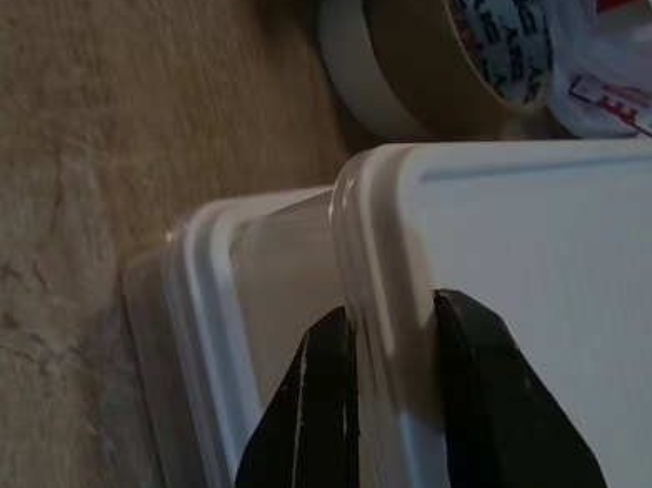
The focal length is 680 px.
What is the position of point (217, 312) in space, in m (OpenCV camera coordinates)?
(-0.023, 0.014, 0.145)

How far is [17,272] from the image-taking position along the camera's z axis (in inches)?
6.66

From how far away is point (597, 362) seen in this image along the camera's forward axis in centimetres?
16.6

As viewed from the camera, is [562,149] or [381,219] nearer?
[381,219]

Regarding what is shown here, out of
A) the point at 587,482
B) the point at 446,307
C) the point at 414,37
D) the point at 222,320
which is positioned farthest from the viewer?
the point at 414,37

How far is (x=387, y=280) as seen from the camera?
0.108m

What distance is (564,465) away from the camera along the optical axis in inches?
2.84

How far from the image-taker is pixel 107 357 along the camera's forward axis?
0.183m

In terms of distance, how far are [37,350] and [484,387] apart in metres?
0.127

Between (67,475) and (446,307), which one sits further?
(67,475)

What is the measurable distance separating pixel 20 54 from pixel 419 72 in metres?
0.143

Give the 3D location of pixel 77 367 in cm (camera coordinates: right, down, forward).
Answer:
(-6.4, 3.2, 17.6)

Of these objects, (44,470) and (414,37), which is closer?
(44,470)

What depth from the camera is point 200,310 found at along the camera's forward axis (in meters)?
0.144

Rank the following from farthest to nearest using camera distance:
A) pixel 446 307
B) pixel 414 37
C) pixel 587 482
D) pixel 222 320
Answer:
pixel 414 37 > pixel 222 320 > pixel 446 307 > pixel 587 482

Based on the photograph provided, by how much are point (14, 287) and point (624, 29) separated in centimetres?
31.1

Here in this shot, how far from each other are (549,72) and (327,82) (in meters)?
0.112

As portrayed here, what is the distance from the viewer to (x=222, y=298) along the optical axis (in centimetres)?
14.5

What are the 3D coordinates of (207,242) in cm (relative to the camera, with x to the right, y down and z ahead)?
(-2.5, -0.1, 14.5)

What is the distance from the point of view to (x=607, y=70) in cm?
35.0

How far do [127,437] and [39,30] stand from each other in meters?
0.114

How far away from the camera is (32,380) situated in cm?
16.8

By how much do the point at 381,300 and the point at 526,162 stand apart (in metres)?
0.068
